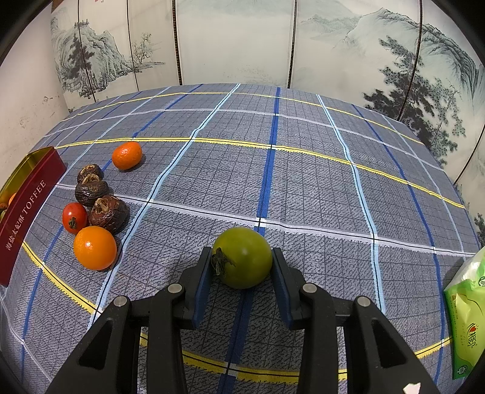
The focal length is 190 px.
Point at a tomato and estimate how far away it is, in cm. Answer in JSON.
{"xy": [241, 252], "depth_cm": 9.6}
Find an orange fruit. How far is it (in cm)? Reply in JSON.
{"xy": [95, 245], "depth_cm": 10.1}
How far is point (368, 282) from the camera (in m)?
0.109
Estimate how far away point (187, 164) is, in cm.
19.5
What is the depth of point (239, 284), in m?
0.098
